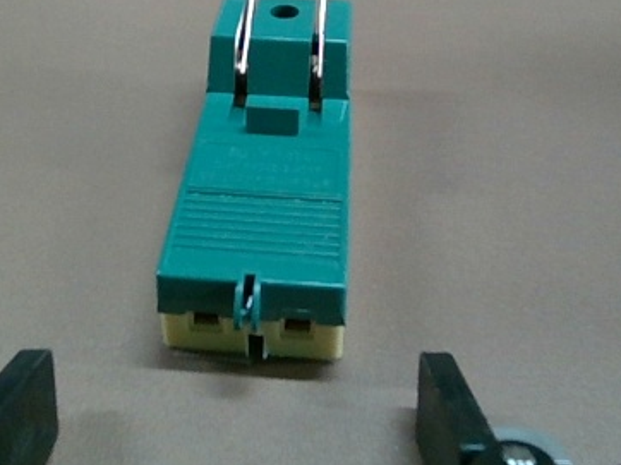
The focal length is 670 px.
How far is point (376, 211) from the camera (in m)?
0.20
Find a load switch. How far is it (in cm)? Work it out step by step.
Location: (265, 194)
Endpoints: (193, 141), (351, 143)
Size in the image = √((351 - 193)² + (143 - 141)²) = 158 px
Real size ≈ 4.3 cm
Distance from the camera = focal length × real size / size in the image = 670 × 4.3 / 158 = 18.2 cm
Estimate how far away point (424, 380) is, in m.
0.14
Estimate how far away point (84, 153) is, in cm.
22.4
